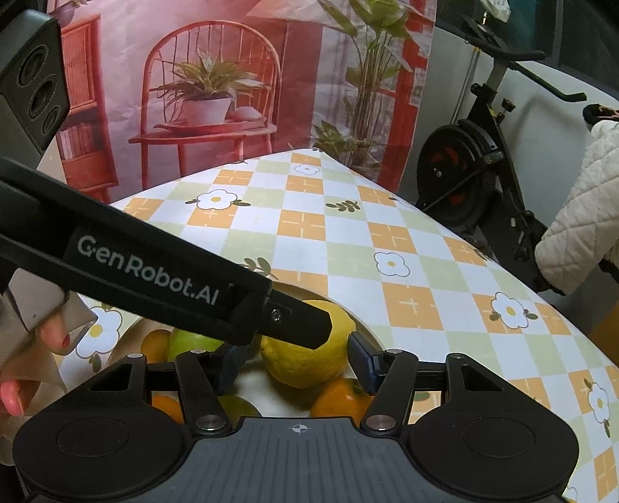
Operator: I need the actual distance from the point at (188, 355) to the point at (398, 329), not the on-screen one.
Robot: 194 mm
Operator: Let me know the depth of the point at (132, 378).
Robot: 69 mm
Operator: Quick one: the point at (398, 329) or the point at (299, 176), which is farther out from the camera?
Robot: The point at (299, 176)
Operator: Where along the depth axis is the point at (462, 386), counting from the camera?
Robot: 64 mm
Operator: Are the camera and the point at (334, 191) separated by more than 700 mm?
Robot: No
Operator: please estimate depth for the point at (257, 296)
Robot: 71 mm
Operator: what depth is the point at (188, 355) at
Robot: 94 mm
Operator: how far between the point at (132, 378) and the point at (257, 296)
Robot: 45 mm
